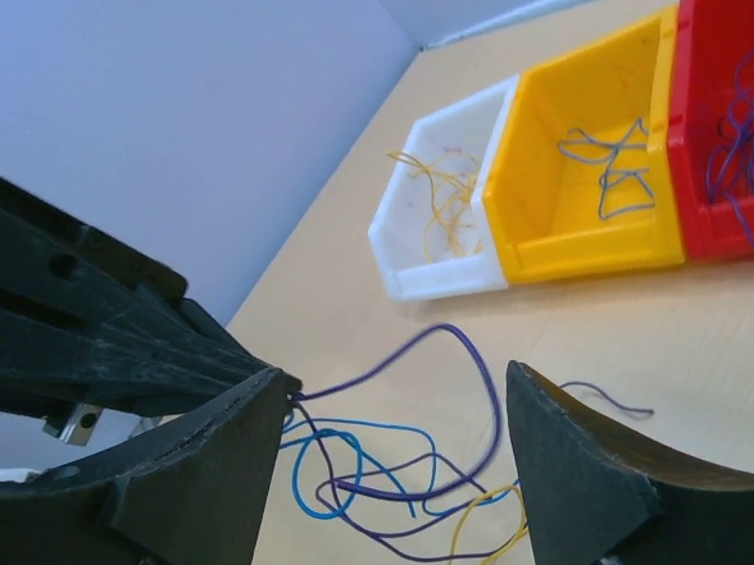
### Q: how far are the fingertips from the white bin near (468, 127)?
37.0 centimetres

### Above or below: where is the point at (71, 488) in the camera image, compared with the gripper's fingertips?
Below

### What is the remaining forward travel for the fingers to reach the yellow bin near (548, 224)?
22.3 centimetres

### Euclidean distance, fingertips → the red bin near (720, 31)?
33.7 centimetres

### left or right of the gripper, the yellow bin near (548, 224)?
Right

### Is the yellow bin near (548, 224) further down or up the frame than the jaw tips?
Up

